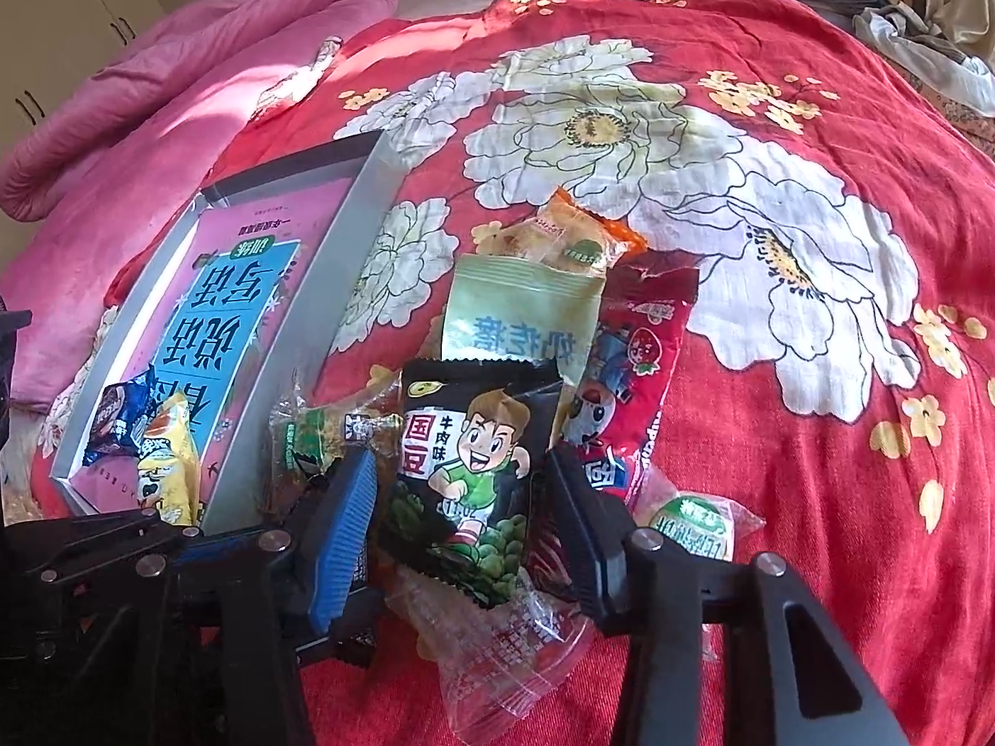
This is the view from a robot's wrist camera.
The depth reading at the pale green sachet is 139 mm.
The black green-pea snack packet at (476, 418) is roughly 33 mm across.
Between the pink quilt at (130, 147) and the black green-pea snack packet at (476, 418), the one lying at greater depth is the pink quilt.
